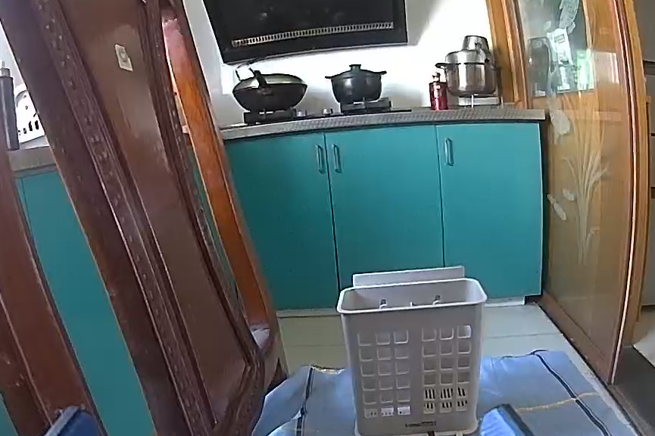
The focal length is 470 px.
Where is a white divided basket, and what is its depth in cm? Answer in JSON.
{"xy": [412, 326], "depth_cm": 43.4}
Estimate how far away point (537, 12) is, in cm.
141.8
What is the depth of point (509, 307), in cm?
180.2
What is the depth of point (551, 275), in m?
1.669
